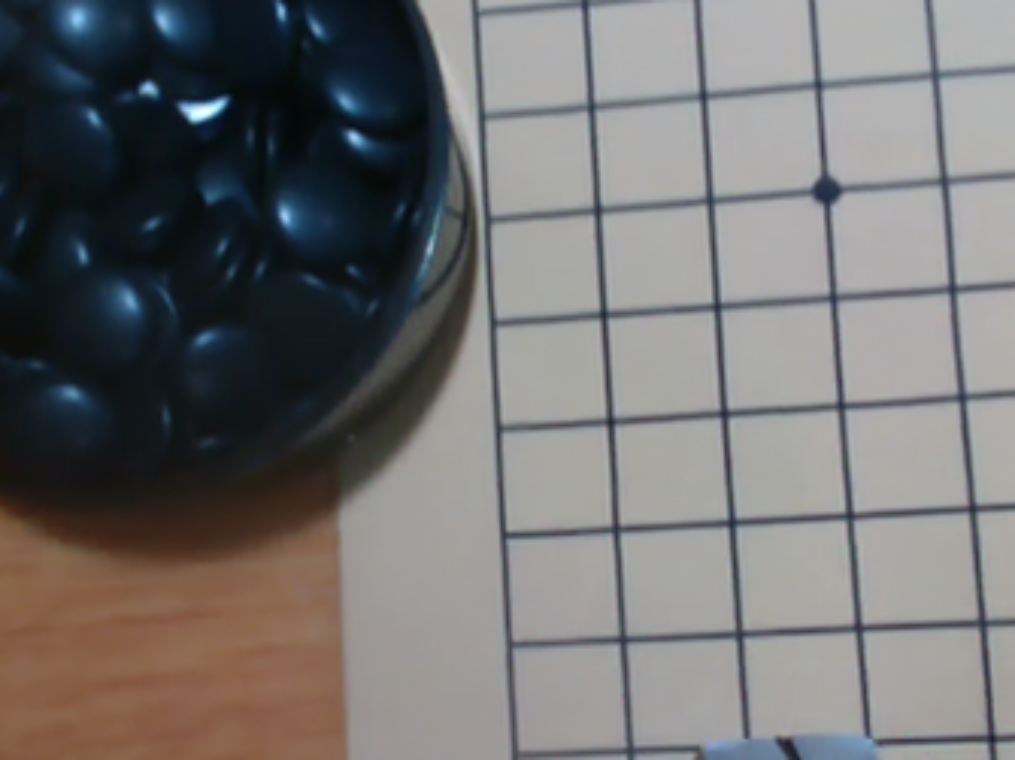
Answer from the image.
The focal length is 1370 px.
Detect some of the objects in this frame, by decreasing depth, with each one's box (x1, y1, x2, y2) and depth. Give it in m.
black go stone: [24, 100, 121, 200], 0.265 m
black go stone: [100, 176, 200, 260], 0.263 m
black go stone: [48, 269, 155, 375], 0.260 m
black go stone: [267, 160, 403, 269], 0.256 m
black go stone: [170, 327, 285, 439], 0.256 m
black go stone: [248, 273, 373, 382], 0.255 m

